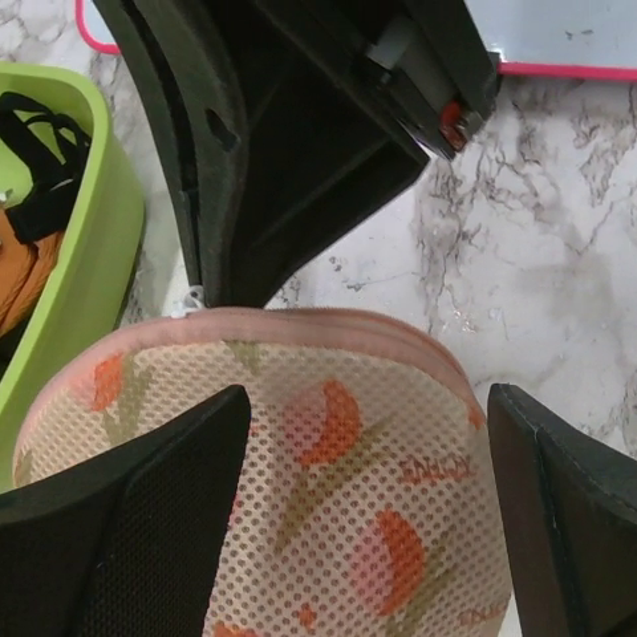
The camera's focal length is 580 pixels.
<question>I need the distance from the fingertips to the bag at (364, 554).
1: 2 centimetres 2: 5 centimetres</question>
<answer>2</answer>
